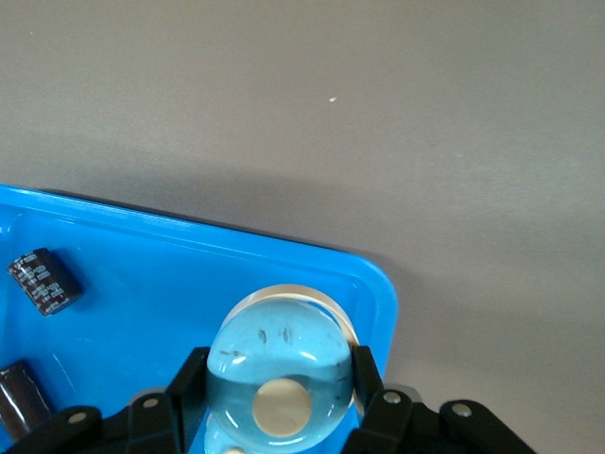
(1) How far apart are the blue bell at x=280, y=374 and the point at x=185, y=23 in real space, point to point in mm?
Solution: 256 mm
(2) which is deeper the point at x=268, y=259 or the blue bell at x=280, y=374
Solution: the point at x=268, y=259
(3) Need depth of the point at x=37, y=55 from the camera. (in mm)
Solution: 280 mm
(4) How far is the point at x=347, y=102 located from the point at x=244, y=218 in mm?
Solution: 113 mm
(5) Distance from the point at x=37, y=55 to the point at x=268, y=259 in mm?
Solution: 238 mm
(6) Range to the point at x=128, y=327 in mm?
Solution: 295 mm
